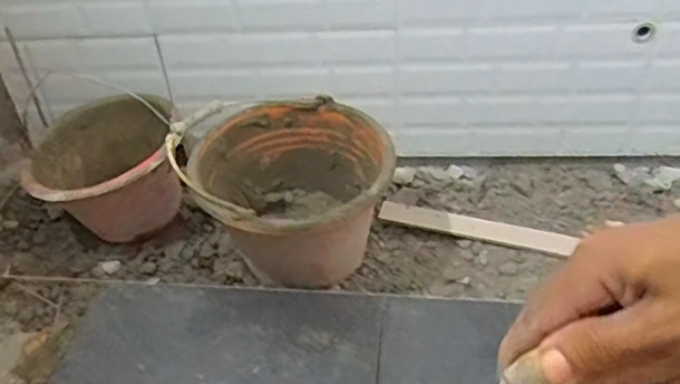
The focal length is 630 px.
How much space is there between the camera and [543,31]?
101.4cm

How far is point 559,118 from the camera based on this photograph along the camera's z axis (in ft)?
3.682

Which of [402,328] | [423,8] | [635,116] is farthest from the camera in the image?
[635,116]

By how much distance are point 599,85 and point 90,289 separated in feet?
2.936

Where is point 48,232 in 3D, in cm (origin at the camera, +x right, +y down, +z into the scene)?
(-50.3, 7.0, 109.2)

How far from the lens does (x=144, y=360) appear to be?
2.599 feet

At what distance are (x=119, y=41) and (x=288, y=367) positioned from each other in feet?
2.176

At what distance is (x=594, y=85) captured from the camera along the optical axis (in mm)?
1072

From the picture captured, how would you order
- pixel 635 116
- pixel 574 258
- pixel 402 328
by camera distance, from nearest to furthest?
pixel 574 258 → pixel 402 328 → pixel 635 116

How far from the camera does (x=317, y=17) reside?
104.0 cm

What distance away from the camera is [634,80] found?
105.9 cm

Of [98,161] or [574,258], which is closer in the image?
[574,258]

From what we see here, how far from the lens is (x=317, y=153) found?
101.7cm

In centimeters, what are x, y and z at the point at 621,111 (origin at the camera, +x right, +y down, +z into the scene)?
(49.0, -14.1, 110.1)

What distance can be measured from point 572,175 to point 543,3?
13.14 inches

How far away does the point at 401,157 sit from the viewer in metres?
1.192

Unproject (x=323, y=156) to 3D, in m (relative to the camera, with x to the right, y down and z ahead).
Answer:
(-0.026, -0.057, 1.019)

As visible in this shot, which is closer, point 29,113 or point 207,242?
point 207,242

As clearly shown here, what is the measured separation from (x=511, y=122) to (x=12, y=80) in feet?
2.965

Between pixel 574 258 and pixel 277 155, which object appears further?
pixel 277 155

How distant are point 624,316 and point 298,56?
86.5 cm

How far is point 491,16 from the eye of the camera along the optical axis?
1.003 m

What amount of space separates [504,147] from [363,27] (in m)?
0.350
